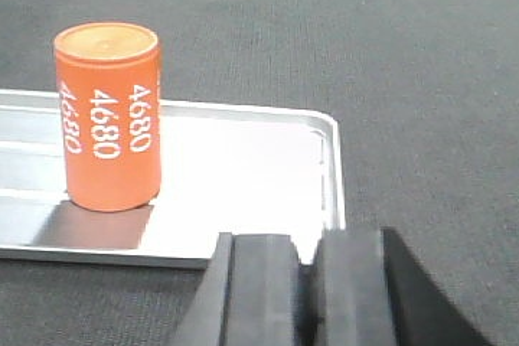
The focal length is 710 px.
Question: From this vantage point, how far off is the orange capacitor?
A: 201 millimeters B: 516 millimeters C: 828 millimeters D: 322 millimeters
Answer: D

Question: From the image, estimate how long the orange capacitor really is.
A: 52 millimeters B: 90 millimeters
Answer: B

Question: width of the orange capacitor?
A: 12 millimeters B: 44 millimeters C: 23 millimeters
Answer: B

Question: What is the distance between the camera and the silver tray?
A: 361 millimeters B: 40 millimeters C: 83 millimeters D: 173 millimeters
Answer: A

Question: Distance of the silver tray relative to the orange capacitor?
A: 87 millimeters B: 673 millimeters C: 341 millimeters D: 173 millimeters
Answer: A

